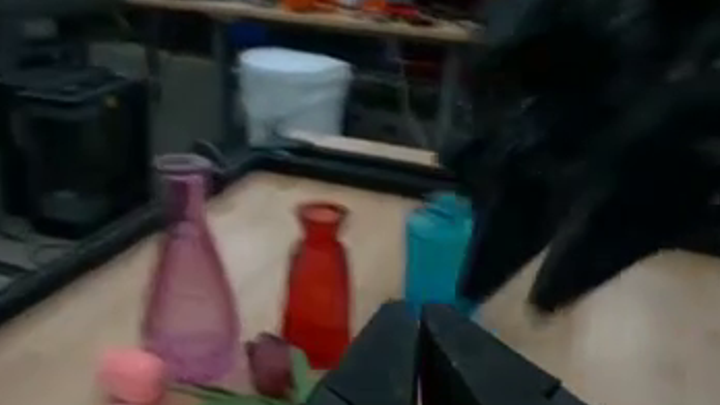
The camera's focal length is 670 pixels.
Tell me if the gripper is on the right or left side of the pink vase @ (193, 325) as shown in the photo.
right

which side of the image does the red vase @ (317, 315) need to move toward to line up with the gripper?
right

